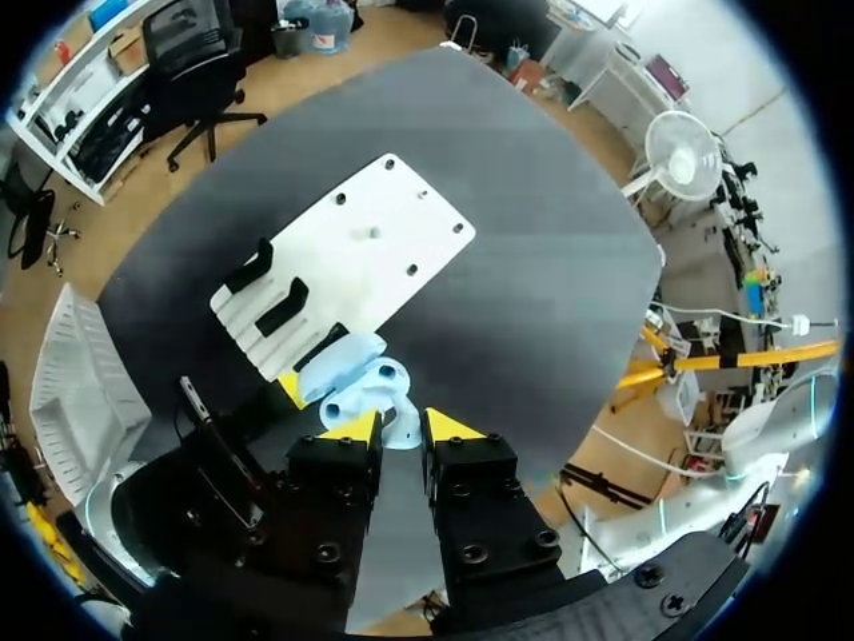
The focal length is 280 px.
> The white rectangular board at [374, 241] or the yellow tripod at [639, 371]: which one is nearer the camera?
The white rectangular board.
